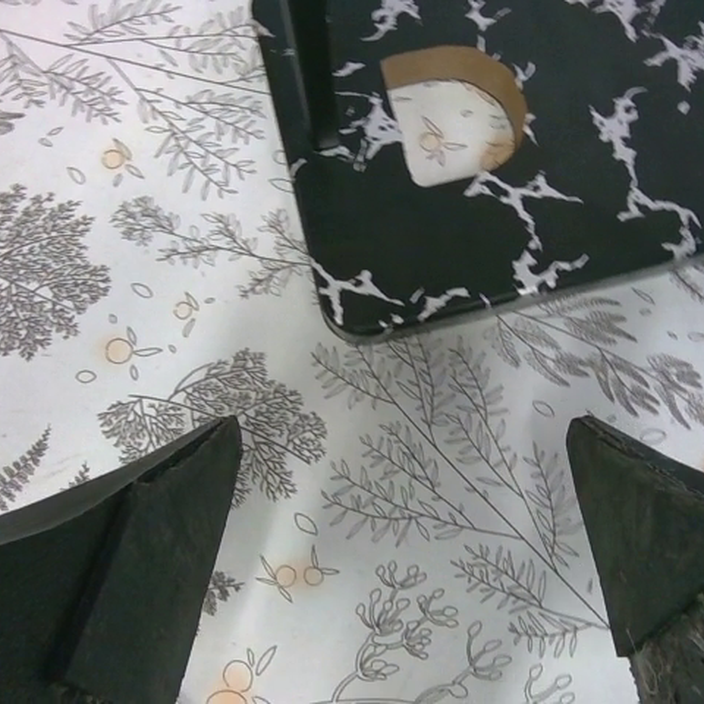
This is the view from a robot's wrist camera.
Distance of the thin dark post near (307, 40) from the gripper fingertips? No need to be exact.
Around 0.10 m.
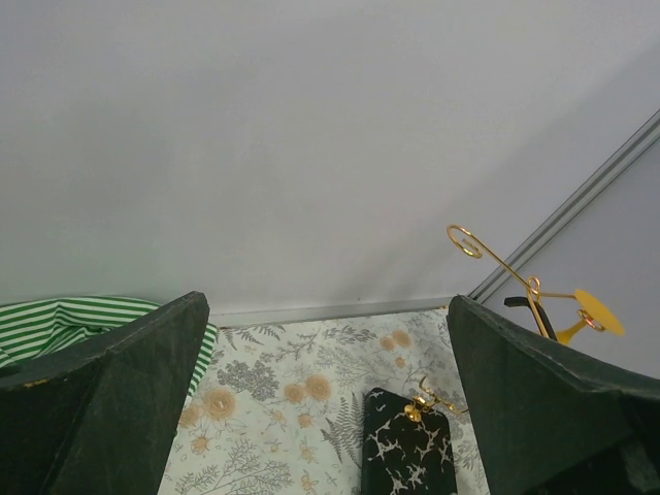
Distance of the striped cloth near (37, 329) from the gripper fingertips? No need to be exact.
Around 0.44 m.
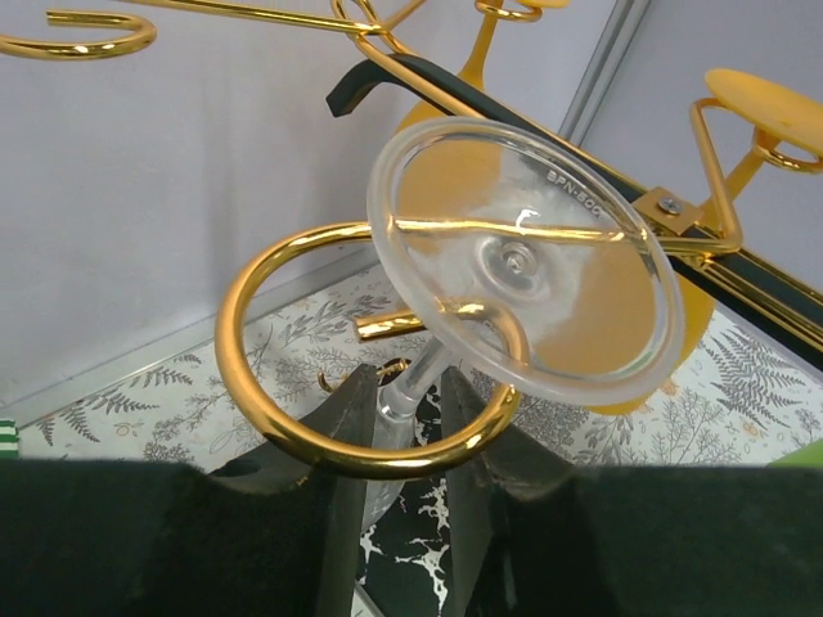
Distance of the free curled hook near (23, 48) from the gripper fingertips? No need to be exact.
Around 0.13 m.
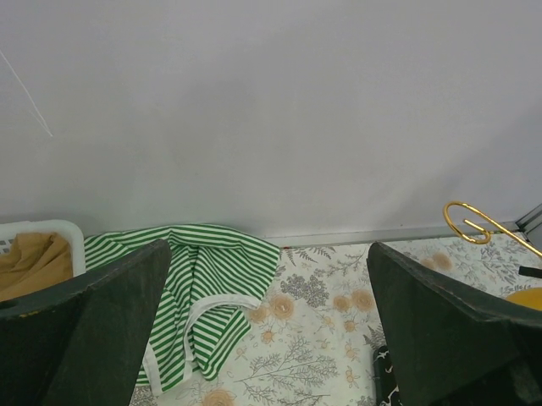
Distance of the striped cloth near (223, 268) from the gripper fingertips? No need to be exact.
Around 0.41 m.
